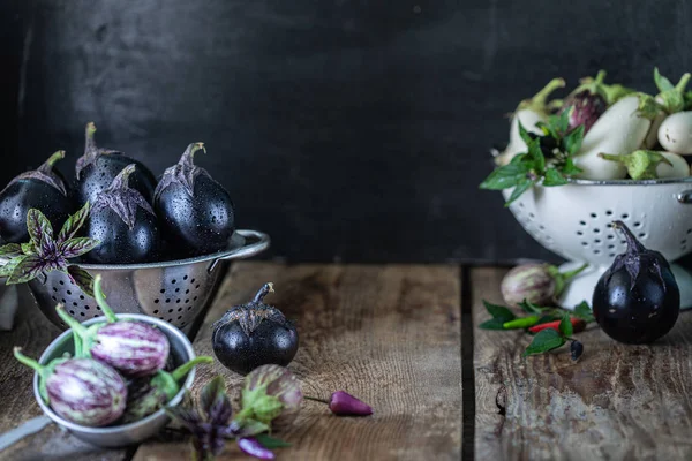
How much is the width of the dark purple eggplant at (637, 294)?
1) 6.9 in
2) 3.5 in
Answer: 2) 3.5 in
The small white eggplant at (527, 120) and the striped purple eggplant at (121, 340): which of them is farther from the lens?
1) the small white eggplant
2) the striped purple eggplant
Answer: 1) the small white eggplant
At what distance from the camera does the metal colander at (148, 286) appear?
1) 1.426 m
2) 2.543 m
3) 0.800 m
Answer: 1) 1.426 m
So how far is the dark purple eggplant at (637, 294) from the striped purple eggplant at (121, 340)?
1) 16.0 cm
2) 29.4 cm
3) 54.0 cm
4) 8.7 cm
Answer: 3) 54.0 cm
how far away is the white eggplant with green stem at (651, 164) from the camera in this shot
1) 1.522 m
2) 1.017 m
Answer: 1) 1.522 m
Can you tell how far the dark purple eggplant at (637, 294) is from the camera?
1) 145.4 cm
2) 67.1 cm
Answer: 1) 145.4 cm
